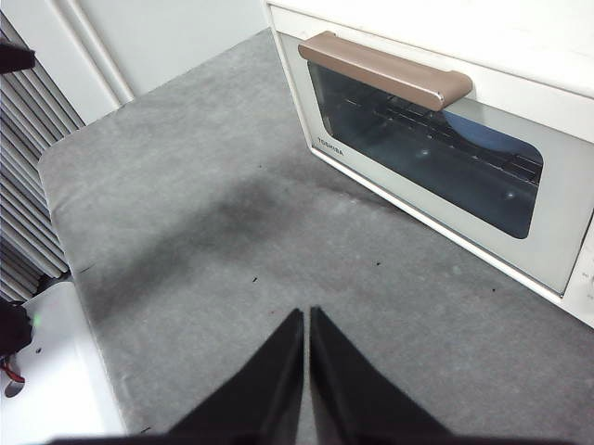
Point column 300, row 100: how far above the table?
It's 8.9 cm up.
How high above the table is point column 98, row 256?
Its height is 0.0 cm.
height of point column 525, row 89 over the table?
Its height is 18.8 cm.
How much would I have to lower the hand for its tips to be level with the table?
The tips are 22.4 cm up.
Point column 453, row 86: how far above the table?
Its height is 18.2 cm.
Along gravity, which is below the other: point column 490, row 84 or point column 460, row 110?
Point column 460, row 110 is lower.
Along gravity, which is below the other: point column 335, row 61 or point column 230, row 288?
Point column 230, row 288 is lower.
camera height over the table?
It's 33.3 cm up.
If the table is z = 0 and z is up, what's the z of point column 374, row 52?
Its height is 17.9 cm.
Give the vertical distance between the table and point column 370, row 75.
Its height is 17.3 cm.
